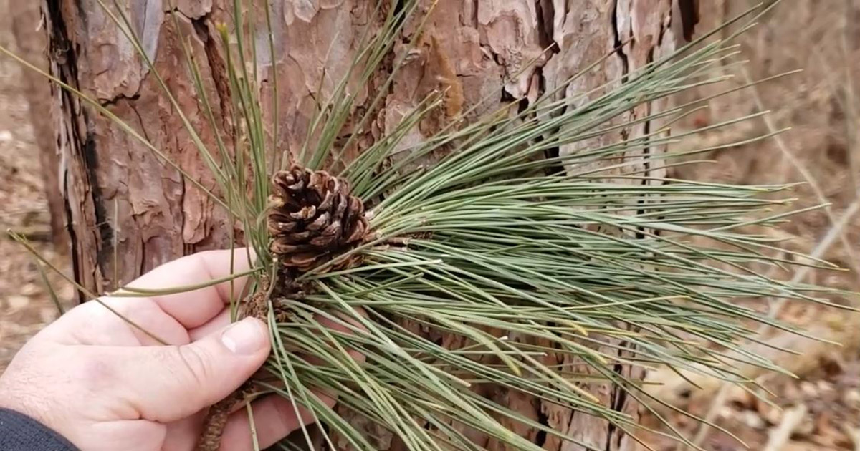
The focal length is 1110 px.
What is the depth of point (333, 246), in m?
0.442
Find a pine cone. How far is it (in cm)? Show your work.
Location: (314, 219)
Endpoints: (292, 167), (336, 269)
Size in the image = sqrt((336 - 292)^2 + (269 - 167)^2) = 111 px
Actual size ≈ 4.3 cm
Distance = focal length * actual size / size in the image = 1110 * 4.3 / 111 = 43.0 cm
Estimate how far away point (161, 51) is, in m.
0.480
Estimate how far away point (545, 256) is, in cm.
45.2
